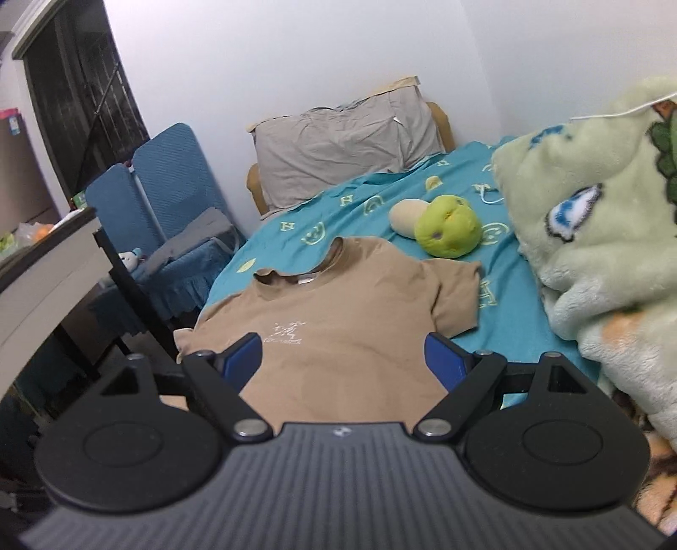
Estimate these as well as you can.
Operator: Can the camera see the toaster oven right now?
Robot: no
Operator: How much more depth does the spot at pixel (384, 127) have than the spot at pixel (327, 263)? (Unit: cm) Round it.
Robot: 46 centimetres
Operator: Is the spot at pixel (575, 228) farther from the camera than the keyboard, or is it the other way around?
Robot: not in the image
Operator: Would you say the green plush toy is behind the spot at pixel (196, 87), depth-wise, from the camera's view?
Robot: no
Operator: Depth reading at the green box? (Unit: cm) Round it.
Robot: not in frame
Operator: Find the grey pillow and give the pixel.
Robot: (338, 144)
